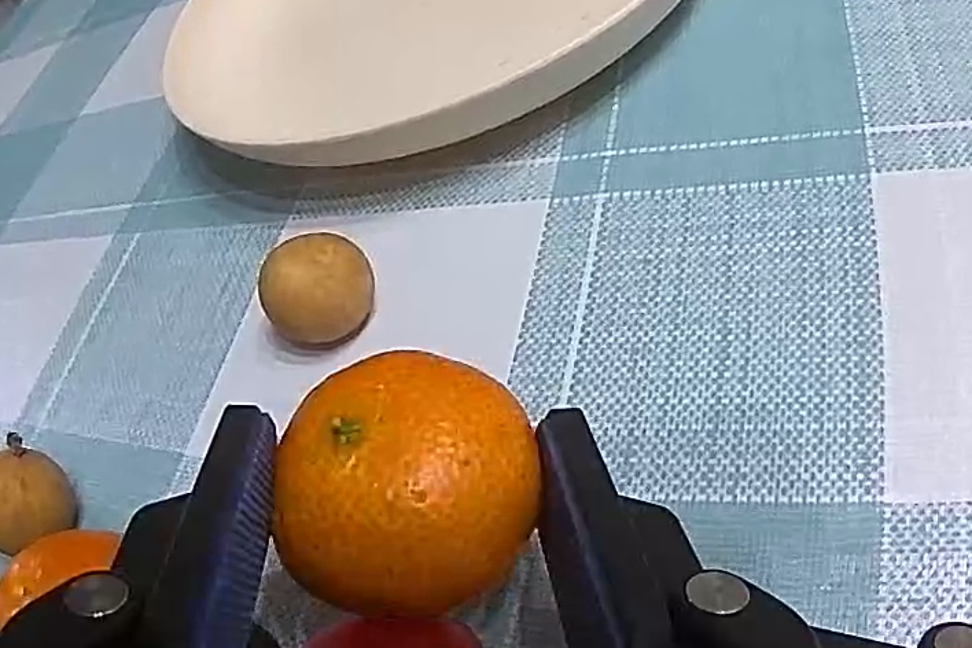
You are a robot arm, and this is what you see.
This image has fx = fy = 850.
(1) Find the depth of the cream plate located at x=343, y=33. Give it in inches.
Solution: Around 11.1 inches
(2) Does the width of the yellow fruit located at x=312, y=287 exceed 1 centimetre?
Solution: Yep
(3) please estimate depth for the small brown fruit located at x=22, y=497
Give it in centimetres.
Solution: Around 17.5 centimetres
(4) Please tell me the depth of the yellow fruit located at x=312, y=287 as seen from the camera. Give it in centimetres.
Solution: Around 18.0 centimetres
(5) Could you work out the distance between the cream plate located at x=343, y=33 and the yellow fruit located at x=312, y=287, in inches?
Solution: Around 5.1 inches
